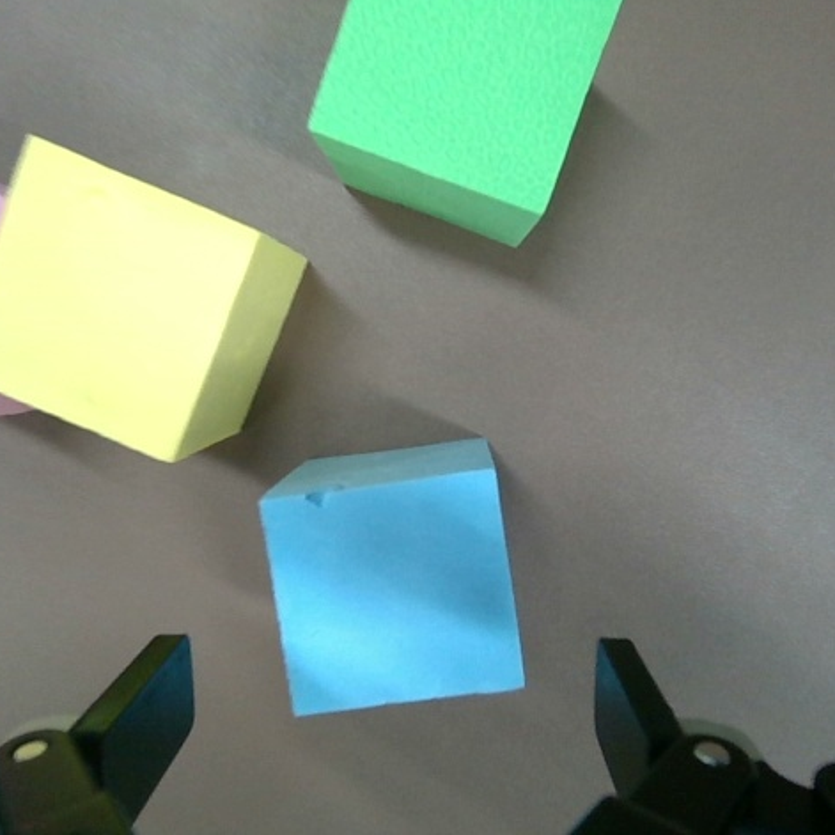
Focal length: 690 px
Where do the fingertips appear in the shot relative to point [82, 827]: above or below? In the shot, the fingertips are above point [82, 827].
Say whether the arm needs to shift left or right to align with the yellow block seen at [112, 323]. Left, judging by the image.
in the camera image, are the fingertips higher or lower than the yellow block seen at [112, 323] In the camera image, the fingertips appear lower than the yellow block seen at [112, 323].
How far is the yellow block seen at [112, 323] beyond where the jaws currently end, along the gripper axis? 1.1 centimetres along the approach axis.
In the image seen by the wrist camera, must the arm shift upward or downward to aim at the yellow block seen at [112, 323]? Shift up, then it points at the yellow block seen at [112, 323].
